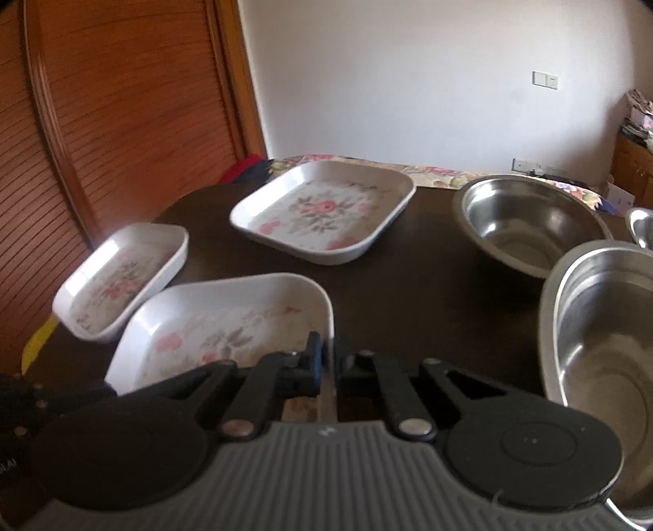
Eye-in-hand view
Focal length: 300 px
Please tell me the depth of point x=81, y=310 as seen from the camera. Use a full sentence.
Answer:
Measured from the camera, point x=81, y=310 is 0.213 meters away.
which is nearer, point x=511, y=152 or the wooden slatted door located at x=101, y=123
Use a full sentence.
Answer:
Of point x=511, y=152 and the wooden slatted door located at x=101, y=123, nearest the camera position is the wooden slatted door located at x=101, y=123.
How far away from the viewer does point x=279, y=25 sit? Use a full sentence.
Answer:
Point x=279, y=25 has a depth from the camera of 1.449 meters.
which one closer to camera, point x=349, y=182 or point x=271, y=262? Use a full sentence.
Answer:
Comparing point x=349, y=182 and point x=271, y=262, the smaller distance from the camera belongs to point x=271, y=262.
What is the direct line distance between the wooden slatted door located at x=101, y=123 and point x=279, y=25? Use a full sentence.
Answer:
distance from the wooden slatted door located at x=101, y=123 to point x=279, y=25 is roughly 1.536 meters
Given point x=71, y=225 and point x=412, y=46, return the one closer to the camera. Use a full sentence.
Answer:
Of point x=71, y=225 and point x=412, y=46, the camera is closer to point x=71, y=225.
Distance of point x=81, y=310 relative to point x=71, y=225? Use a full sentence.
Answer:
The direct distance between point x=71, y=225 and point x=81, y=310 works out to 0.519 meters.
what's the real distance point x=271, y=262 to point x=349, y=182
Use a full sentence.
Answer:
Between point x=271, y=262 and point x=349, y=182, the distance is 0.130 meters.
